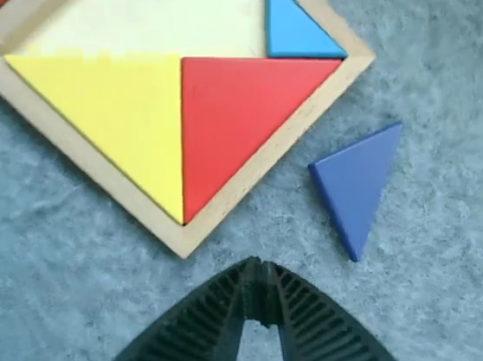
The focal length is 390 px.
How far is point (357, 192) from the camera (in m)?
0.168
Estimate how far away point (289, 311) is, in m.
0.101
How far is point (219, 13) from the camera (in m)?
0.170
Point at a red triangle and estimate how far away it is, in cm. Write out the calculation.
Pixel: (237, 100)
Opposite edges: (181, 63), (263, 142)
Size in pixels = sqrt((263 - 181)^2 + (142 - 63)^2) = 114 px
Actual size: about 4.6 cm
Distance from the camera = focal length * actual size / size in pixels = 390 * 4.6 / 114 = 15.7 cm
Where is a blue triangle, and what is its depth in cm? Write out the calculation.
Pixel: (350, 176)
Opposite edges: (309, 170), (380, 193)
Size in pixels = sqrt((380 - 309)^2 + (193 - 170)^2) = 75 px
Actual size: about 3.3 cm
Distance from the camera = focal length * actual size / size in pixels = 390 * 3.3 / 75 = 17.2 cm
